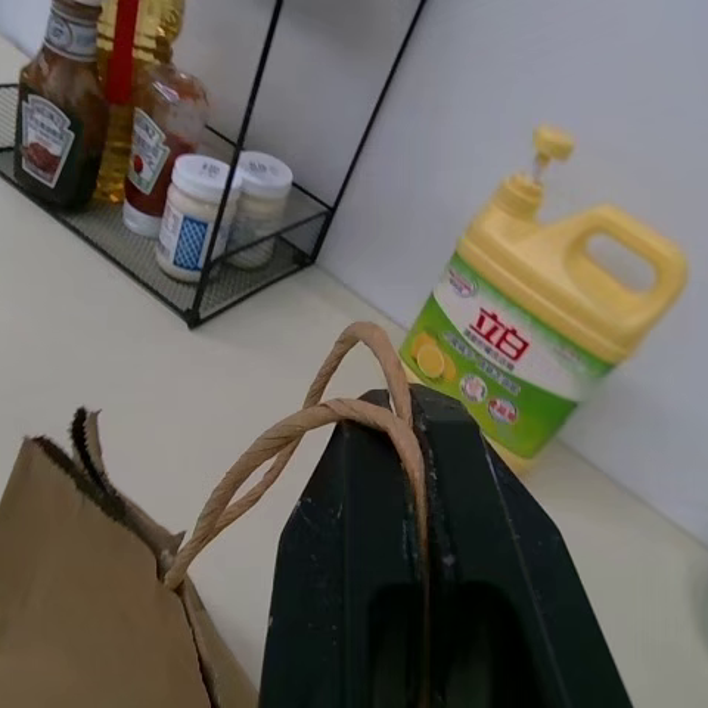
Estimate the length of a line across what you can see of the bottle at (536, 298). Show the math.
Physical size: about 14.0 cm
Edge pixels: (466, 234), (612, 368)
Apparent size = sqrt((612 - 466)^2 + (368 - 234)^2) = 198 px
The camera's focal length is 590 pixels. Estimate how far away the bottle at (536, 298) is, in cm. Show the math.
Depth = focal length * physical size / apparent size = 590 * 14.0 / 198 = 41.7 cm
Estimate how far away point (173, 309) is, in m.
0.504
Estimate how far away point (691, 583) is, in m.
0.490
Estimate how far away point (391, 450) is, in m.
0.073
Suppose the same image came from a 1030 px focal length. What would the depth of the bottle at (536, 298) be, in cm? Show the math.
Depth = focal length * physical size / apparent size = 1030 * 14.0 / 198 = 72.8 cm
